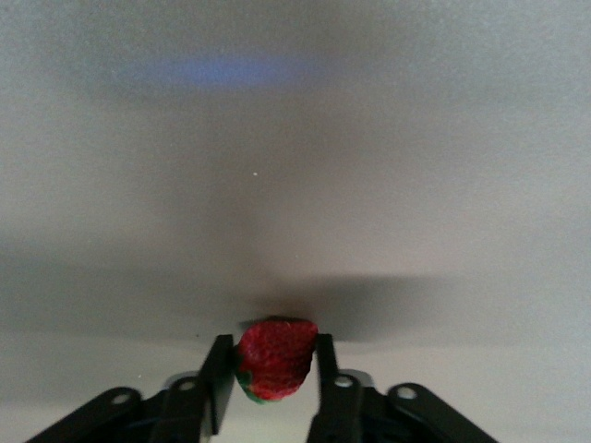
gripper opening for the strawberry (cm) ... 3.0
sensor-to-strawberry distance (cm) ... 14.3
